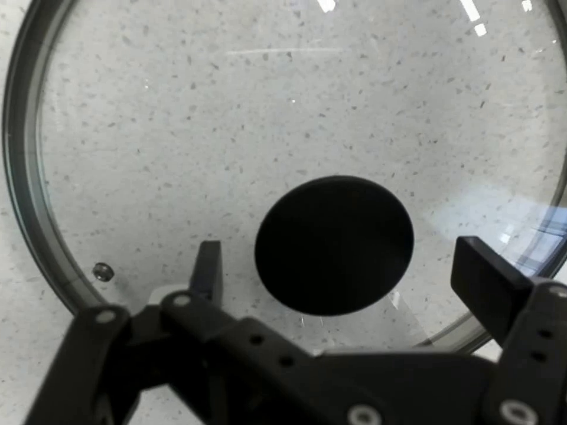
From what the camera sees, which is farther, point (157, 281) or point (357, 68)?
point (157, 281)

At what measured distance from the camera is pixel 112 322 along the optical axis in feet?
0.331

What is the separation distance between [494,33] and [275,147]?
10.8cm

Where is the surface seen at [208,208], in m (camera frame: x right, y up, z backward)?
(-0.038, 0.002, -0.219)

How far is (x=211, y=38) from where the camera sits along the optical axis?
184mm

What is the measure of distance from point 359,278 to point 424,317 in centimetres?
12.3

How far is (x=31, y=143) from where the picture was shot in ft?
0.637

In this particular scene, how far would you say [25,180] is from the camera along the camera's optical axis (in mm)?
197

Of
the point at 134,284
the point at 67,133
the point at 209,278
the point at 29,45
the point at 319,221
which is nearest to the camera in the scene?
the point at 209,278

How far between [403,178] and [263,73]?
0.288 feet

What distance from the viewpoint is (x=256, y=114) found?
0.200 meters

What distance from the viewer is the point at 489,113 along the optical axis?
0.211 m

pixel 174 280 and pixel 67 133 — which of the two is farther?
pixel 174 280

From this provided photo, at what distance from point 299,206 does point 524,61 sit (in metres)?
0.134

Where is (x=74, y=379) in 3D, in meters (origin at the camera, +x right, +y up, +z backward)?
(-0.041, -0.033, -0.082)

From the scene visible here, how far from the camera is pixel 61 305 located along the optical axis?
23.6 cm

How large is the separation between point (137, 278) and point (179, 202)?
52 mm

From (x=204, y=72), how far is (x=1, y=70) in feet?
0.290

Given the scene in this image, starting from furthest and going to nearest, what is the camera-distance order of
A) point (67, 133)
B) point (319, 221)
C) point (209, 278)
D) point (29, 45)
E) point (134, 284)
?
point (134, 284) > point (67, 133) > point (29, 45) > point (319, 221) > point (209, 278)

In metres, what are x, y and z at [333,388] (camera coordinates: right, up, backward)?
(0.009, -0.030, -0.076)

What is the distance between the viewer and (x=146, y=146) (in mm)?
201

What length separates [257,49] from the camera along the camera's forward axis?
188 mm

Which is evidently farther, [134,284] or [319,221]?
[134,284]
